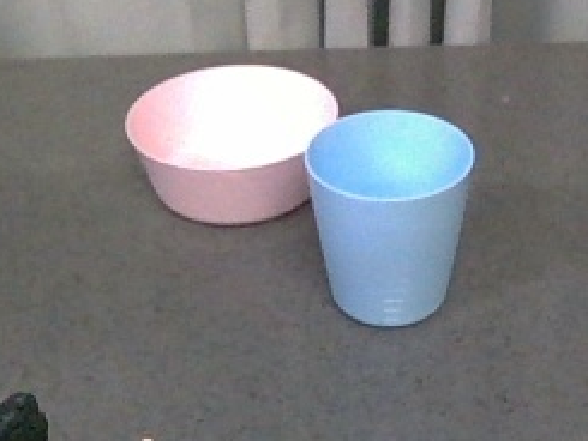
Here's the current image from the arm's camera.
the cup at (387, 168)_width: 65 mm.
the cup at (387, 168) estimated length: 102 mm.
